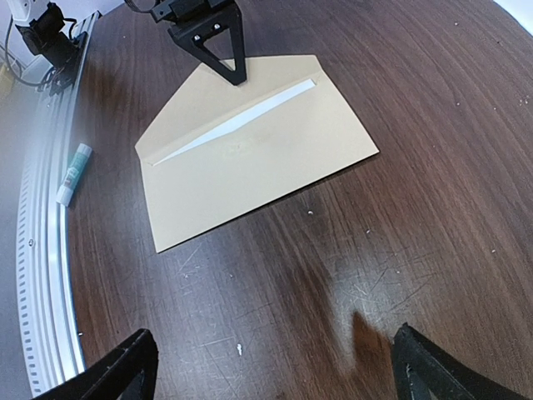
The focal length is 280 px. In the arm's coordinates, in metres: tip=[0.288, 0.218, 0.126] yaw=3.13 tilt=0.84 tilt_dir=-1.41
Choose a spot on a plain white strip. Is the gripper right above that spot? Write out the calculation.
Plain white strip: at (236, 122)
Spot straight below the gripper: (304, 330)
Offset right in the image ≈ -0.058 m
Offset up in the image ≈ 0.192 m
Image right, in the arm's axes = (cos(yaw), sin(yaw)) = (cos(3.13), sin(3.13)) = (-1.000, 0.012)
Image up, in the arm's axes = (-sin(yaw), cos(yaw)) = (-0.012, -1.000)
Move = offset right * image right + offset up * image up = -0.058 * (-1.000, 0.012) + 0.192 * (-0.012, -1.000) = (0.056, -0.193) m
Goal = tip + move = (0.288, 0.218) + (0.056, -0.193) = (0.344, 0.025) m
Distance to move = sqrt(0.056^2 + (-0.193)^2) = 0.201 m
Lined up (within 0.02 m)? 0.201 >= 0.02, so no
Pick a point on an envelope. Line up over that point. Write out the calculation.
Envelope: at (226, 149)
Spot straight below the gripper: (304, 330)
Offset right in the image ≈ -0.066 m
Offset up in the image ≈ 0.161 m
Image right, in the arm's axes = (cos(yaw), sin(yaw)) = (cos(3.13), sin(3.13)) = (-1.000, 0.012)
Image up, in the arm's axes = (-sin(yaw), cos(yaw)) = (-0.012, -1.000)
Move = offset right * image right + offset up * image up = -0.066 * (-1.000, 0.012) + 0.161 * (-0.012, -1.000) = (0.064, -0.162) m
Goal = tip + move = (0.288, 0.218) + (0.064, -0.162) = (0.352, 0.056) m
Distance to move = sqrt(0.064^2 + (-0.162)^2) = 0.174 m
Lined up to begin with (within 0.02 m)? 0.174 >= 0.02, so no
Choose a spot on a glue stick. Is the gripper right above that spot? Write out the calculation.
Glue stick: at (77, 167)
Spot straight below the gripper: (304, 330)
Offset right in the image ≈ -0.270 m
Offset up in the image ≈ 0.170 m
Image right, in the arm's axes = (cos(yaw), sin(yaw)) = (cos(3.13), sin(3.13)) = (-1.000, 0.012)
Image up, in the arm's axes = (-sin(yaw), cos(yaw)) = (-0.012, -1.000)
Move = offset right * image right + offset up * image up = -0.270 * (-1.000, 0.012) + 0.170 * (-0.012, -1.000) = (0.268, -0.173) m
Goal = tip + move = (0.288, 0.218) + (0.268, -0.173) = (0.556, 0.045) m
Distance to move = sqrt(0.268^2 + (-0.173)^2) = 0.319 m
Lined up (within 0.02 m)? 0.319 >= 0.02, so no
